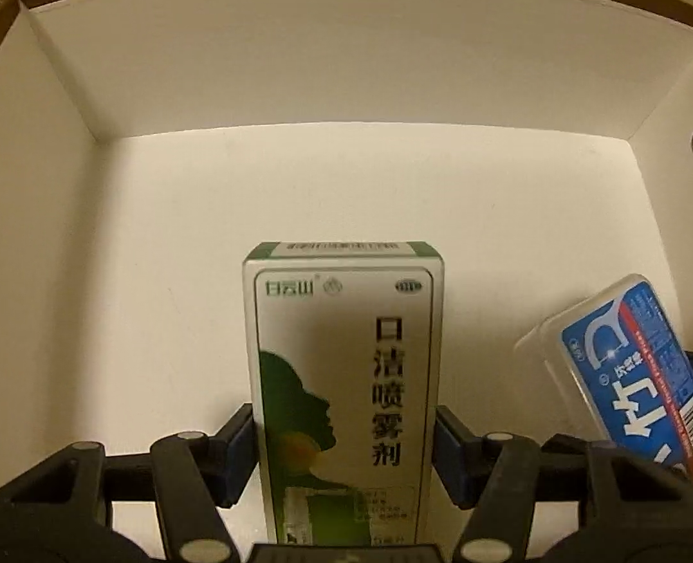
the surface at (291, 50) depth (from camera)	20 cm
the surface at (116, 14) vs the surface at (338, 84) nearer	the surface at (116, 14)
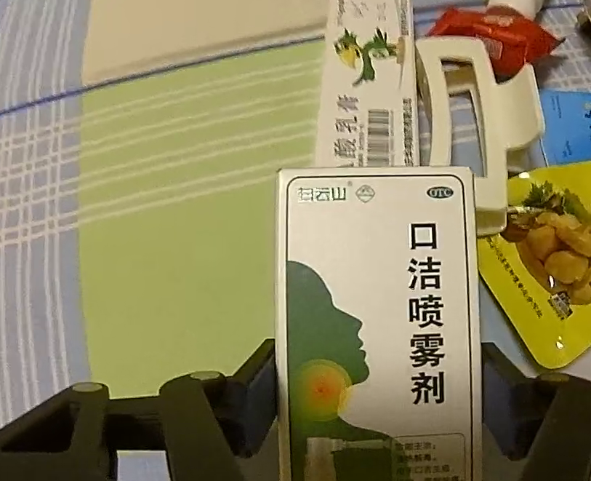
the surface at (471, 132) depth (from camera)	23 cm
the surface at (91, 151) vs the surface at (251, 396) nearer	the surface at (251, 396)
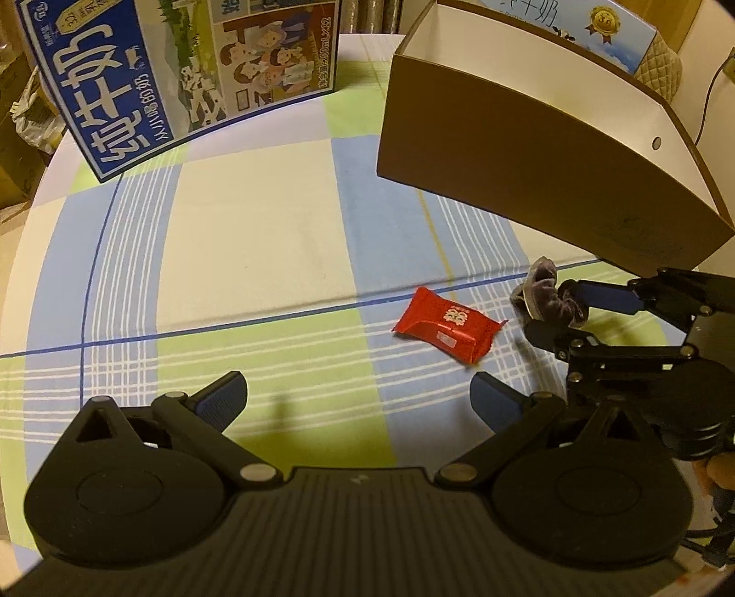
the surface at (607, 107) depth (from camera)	32 cm
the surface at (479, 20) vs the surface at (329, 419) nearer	the surface at (329, 419)
